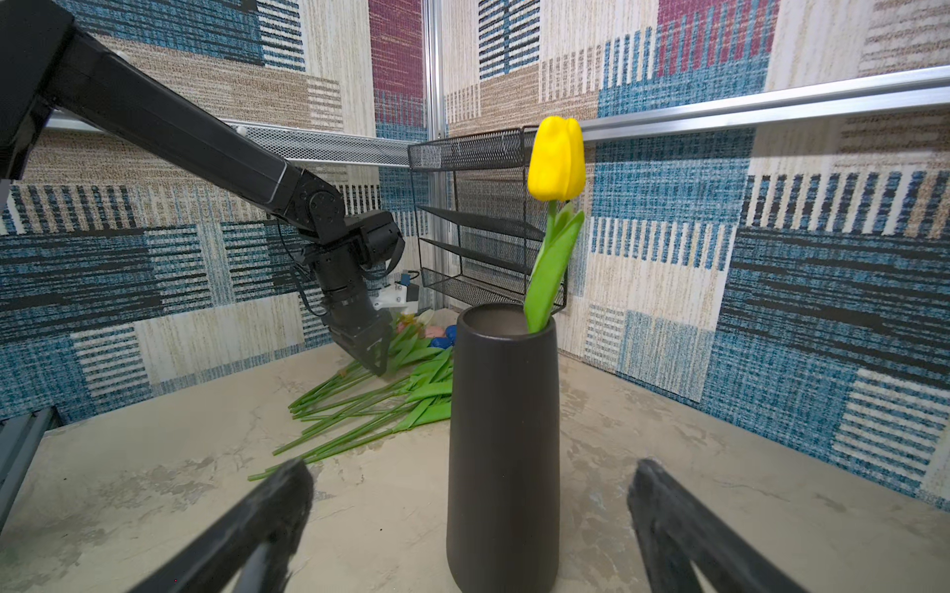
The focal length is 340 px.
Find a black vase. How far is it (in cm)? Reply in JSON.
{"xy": [506, 406], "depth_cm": 21.7}
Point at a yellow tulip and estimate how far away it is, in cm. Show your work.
Pixel: (555, 171)
Opposite edges: (531, 158), (583, 158)
Apparent size = 583 - 531 = 52 px
Actual size ~ 2.8 cm
Depth = focal length * actual size / apparent size = 340 * 2.8 / 52 = 18.3 cm
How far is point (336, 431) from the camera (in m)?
0.456
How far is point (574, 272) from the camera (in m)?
0.652
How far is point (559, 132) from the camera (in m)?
0.180
